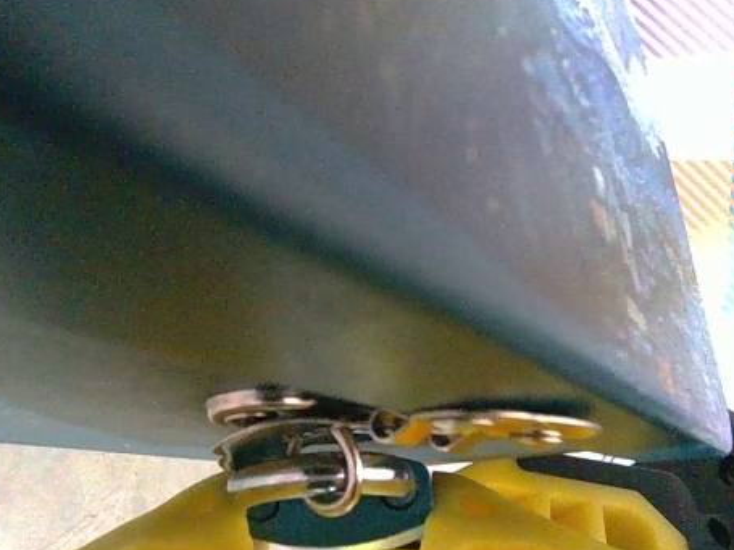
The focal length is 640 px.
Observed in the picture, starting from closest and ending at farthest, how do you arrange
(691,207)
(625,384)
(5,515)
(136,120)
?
1. (136,120)
2. (625,384)
3. (5,515)
4. (691,207)

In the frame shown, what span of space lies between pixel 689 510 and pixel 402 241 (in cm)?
13.1

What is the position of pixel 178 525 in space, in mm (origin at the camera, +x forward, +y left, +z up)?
(74, 22, -30)

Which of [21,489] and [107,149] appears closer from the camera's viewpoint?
[107,149]

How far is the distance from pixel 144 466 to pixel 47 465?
0.026 meters

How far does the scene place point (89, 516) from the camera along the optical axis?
0.139 m

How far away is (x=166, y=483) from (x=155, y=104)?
146mm

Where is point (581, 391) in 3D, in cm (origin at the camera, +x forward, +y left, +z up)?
(7.1, -2.4, -1.3)

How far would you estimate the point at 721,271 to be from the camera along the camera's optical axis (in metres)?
0.576

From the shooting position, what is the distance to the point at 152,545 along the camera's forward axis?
69 mm

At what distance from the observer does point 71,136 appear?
0.031 metres

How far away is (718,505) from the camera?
0.493 ft

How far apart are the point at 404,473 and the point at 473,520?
0.011 meters

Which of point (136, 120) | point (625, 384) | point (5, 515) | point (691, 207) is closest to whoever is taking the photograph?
point (136, 120)

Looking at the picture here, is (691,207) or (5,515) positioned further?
(691,207)

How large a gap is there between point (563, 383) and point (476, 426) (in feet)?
0.051

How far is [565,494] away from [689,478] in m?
0.046

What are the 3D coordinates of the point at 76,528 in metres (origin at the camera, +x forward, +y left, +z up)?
(0.137, 0.065, -0.056)

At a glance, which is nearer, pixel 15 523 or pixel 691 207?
pixel 15 523

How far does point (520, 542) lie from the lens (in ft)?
0.234

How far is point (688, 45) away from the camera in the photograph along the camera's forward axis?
1.812 feet

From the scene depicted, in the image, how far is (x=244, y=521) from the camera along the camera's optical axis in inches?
2.98

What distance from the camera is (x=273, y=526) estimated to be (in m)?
0.085
